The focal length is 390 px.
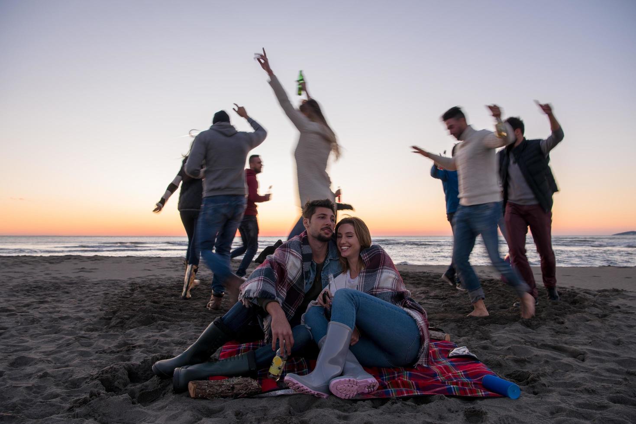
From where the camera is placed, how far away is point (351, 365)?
225cm

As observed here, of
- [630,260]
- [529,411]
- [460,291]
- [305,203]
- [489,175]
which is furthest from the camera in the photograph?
[630,260]

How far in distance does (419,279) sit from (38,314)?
18.1 feet

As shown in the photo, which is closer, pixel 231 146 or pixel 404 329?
pixel 404 329

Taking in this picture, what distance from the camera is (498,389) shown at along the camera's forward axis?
2.12 meters

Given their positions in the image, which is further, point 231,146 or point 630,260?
point 630,260

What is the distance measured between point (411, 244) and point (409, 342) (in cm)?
2527

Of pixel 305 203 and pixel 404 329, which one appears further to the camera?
pixel 305 203

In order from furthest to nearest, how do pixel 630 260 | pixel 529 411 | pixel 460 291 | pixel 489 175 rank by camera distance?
pixel 630 260 > pixel 460 291 > pixel 489 175 > pixel 529 411

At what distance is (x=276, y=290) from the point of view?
2.46 meters

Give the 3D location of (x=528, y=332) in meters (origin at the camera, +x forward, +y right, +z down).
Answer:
(3.49, 1.90, 1.08)

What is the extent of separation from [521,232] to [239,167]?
3293mm

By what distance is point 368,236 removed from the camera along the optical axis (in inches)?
103

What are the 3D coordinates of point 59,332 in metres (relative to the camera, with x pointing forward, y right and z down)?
(3.48, -2.33, 1.08)

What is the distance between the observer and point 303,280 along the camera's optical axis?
8.64 feet

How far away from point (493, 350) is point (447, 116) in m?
2.26

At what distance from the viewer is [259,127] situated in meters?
4.29

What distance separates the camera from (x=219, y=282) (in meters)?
4.25

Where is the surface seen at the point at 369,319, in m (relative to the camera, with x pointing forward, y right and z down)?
(2.27, 0.30, 0.63)

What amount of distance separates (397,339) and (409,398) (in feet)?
1.04

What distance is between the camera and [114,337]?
3.36 m

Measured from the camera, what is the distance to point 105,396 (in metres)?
2.07

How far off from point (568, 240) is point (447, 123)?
34.0 meters
